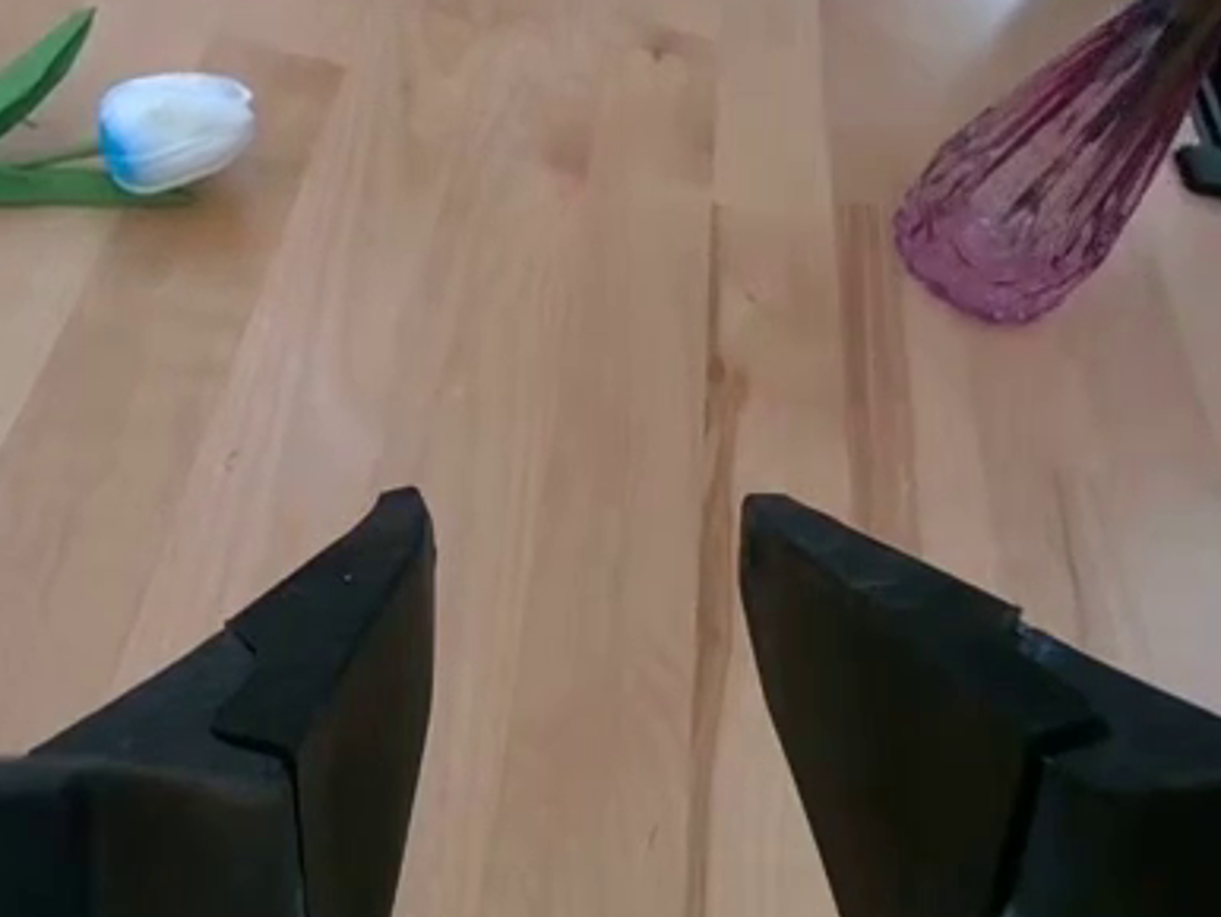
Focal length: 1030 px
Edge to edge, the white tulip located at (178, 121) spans 4.5 centimetres.
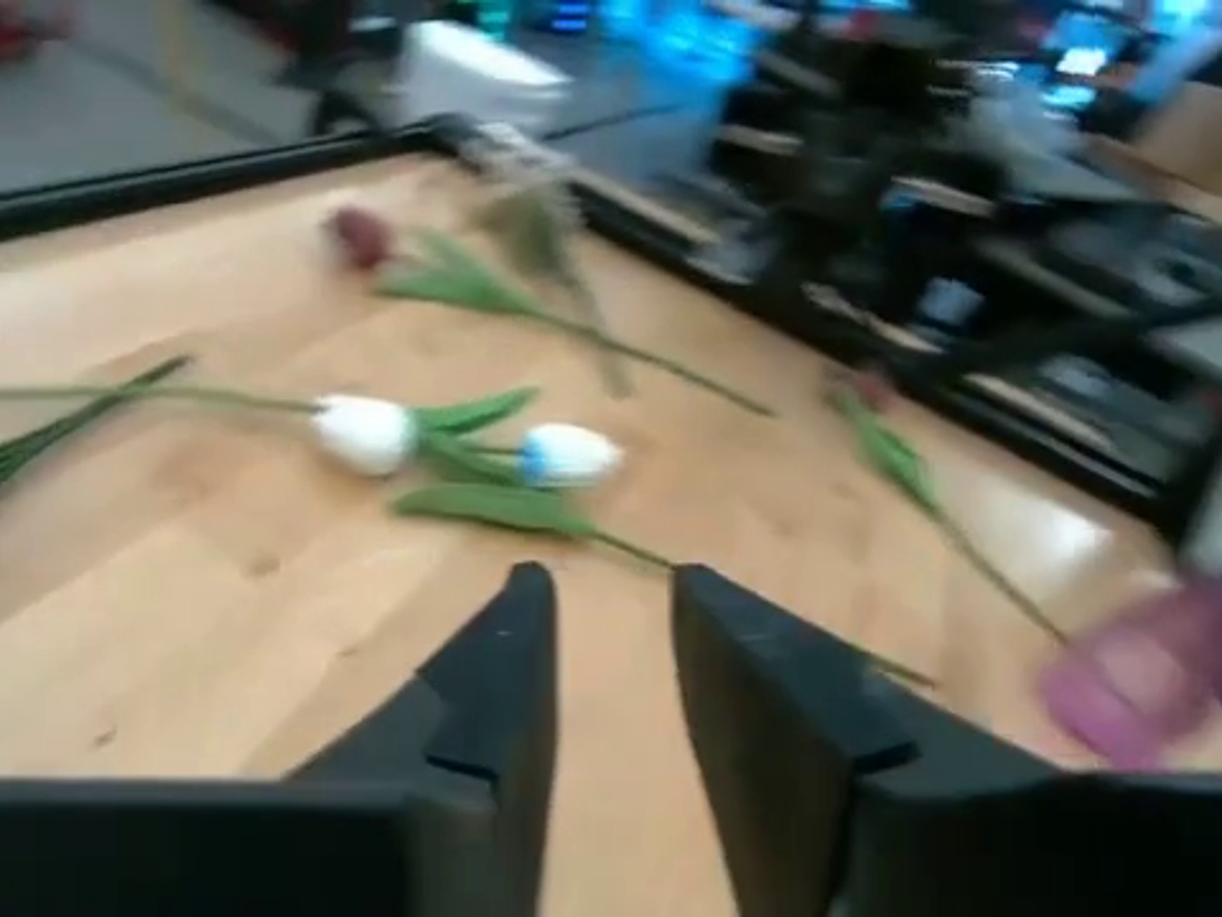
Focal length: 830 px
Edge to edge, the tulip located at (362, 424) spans 3.2 centimetres.
